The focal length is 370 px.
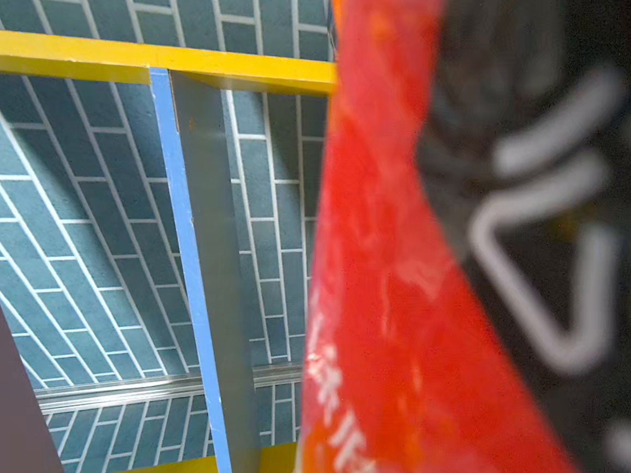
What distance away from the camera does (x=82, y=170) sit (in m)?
0.576

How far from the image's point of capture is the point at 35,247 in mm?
640

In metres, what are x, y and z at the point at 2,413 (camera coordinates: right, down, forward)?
(-0.351, 0.196, 0.502)

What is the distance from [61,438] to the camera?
2.553ft

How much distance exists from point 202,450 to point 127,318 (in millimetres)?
268

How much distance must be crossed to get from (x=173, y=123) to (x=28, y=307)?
1.891 feet

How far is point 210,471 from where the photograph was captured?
571mm

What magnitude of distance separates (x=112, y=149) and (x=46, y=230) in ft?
0.534

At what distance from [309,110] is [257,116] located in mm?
68

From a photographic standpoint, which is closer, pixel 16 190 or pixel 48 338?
pixel 16 190

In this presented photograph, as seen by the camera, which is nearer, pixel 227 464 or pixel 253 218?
pixel 227 464

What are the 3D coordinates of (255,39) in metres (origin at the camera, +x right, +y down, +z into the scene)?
(-0.060, -0.209, 0.486)

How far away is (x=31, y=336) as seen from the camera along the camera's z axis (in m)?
0.741

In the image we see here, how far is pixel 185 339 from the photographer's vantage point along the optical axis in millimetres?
781

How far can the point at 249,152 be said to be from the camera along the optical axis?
568 millimetres

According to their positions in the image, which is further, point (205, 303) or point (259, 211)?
point (259, 211)

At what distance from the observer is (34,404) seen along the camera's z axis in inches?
21.72

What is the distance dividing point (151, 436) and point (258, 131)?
0.591m

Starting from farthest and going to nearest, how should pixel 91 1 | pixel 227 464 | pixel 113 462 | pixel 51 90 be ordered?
1. pixel 113 462
2. pixel 51 90
3. pixel 91 1
4. pixel 227 464

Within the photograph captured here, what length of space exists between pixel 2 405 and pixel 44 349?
0.281 meters

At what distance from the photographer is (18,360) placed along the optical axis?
0.539 metres

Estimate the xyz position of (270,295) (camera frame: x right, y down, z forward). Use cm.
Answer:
(-7.7, 10.9, 73.0)

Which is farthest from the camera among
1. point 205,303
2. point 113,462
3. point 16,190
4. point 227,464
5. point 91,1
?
point 113,462
